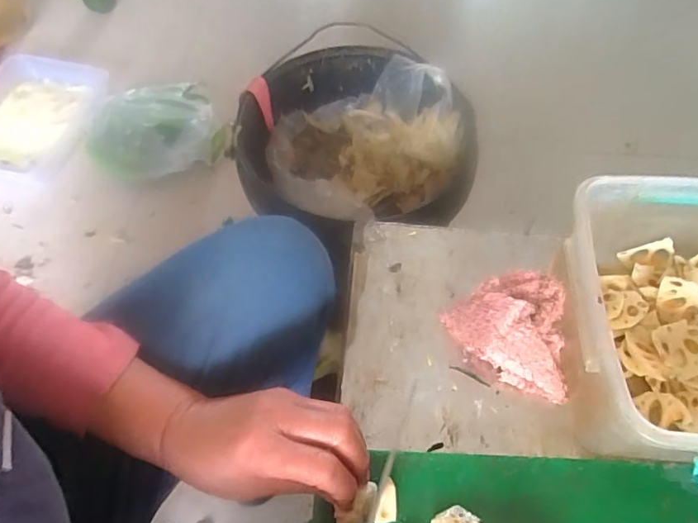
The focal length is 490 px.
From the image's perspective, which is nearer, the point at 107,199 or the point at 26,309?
the point at 26,309

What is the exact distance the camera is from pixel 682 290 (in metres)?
0.39

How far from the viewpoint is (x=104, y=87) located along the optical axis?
1109 millimetres

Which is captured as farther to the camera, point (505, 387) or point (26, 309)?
point (505, 387)

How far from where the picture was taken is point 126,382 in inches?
13.54

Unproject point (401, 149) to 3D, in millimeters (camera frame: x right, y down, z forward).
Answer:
(75, -157, 698)

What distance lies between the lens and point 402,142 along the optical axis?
710mm

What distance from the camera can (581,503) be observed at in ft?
1.11

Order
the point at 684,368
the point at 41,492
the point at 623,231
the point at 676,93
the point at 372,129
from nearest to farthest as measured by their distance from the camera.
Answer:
1. the point at 41,492
2. the point at 684,368
3. the point at 623,231
4. the point at 372,129
5. the point at 676,93

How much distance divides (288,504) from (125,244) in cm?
59.3

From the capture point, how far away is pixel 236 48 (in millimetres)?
1726

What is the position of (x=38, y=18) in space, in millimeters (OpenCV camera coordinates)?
(-790, -617, 1353)

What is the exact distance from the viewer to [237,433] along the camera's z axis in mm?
308

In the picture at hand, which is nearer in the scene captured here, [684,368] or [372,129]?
[684,368]

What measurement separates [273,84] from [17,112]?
2.371 ft

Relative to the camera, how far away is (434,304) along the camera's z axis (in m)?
0.44

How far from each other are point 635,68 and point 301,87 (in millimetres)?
1561

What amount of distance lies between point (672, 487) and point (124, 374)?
40.4cm

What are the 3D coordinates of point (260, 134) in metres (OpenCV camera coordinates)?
(-0.120, -0.174, 0.699)

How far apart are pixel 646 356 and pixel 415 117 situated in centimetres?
45.5

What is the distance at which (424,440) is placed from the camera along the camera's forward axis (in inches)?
14.62

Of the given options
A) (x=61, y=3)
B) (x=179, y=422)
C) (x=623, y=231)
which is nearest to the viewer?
(x=179, y=422)

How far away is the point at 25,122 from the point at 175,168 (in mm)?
369
